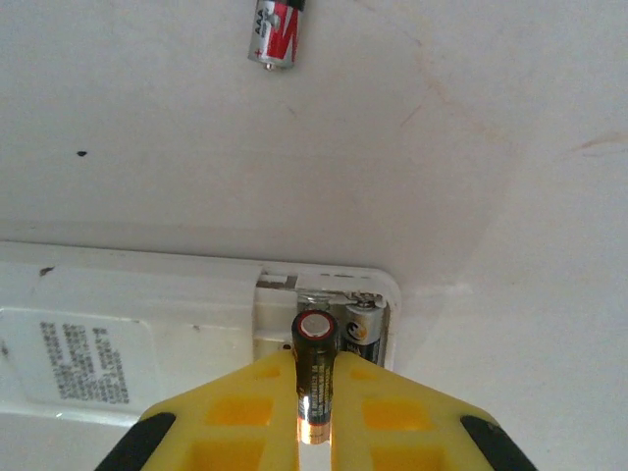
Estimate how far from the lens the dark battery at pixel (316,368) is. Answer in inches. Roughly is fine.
3 inches.
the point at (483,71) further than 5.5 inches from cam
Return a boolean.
False
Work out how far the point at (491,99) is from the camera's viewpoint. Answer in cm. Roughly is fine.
8 centimeters.
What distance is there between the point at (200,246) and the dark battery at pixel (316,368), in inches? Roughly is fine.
2 inches.
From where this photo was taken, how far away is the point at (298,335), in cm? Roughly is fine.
8 centimeters.
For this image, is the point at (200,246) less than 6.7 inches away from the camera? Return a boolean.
True
